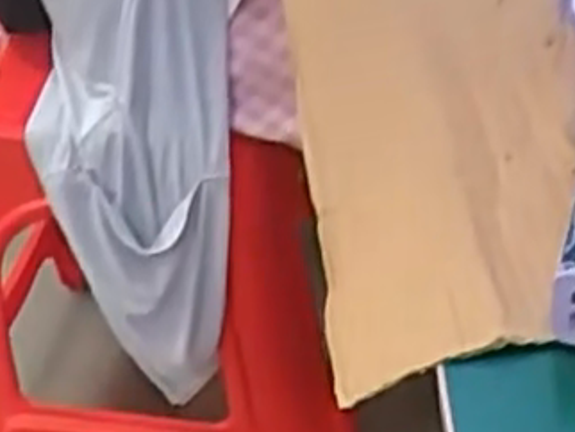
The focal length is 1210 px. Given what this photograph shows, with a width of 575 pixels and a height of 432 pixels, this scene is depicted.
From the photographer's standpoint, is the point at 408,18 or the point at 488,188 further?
the point at 408,18

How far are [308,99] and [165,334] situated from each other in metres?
0.56

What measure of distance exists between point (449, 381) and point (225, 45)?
0.56 meters

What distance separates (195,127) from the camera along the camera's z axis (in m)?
0.95

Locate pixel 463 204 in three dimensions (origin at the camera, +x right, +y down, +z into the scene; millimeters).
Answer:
(62, -4, 429)

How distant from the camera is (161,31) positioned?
35.96 inches

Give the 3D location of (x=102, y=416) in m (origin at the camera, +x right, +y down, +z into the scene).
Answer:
(-0.181, 0.197, 1.194)

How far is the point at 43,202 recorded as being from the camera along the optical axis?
1.02 meters

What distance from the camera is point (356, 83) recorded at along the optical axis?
1.772 ft

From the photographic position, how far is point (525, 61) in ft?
1.63

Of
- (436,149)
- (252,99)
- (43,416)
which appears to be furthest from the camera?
(43,416)

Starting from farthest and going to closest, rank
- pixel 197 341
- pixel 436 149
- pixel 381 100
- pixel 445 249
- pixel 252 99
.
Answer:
pixel 197 341, pixel 252 99, pixel 381 100, pixel 436 149, pixel 445 249

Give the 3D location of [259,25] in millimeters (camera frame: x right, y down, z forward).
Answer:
(-21, -143, 911)

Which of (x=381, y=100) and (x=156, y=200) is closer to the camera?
(x=381, y=100)

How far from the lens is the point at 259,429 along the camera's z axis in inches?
44.86

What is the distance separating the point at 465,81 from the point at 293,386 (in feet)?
2.13

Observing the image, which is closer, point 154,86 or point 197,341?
point 154,86

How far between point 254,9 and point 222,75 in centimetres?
5.7

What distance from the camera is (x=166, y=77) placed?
3.078 ft

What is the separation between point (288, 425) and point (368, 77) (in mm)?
655

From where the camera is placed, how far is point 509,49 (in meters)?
0.51

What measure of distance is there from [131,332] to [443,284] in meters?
0.70

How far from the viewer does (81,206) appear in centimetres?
99.1
